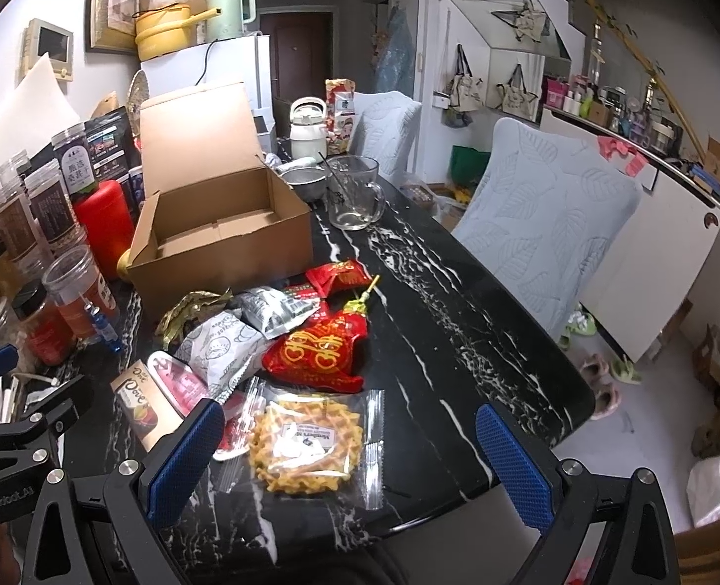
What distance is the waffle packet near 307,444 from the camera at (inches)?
8.1in
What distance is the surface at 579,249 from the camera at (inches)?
21.8in
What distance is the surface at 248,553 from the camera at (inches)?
6.1in
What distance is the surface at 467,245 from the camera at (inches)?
31.8in
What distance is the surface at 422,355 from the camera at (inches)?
12.3in
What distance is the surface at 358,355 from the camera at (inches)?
12.2in
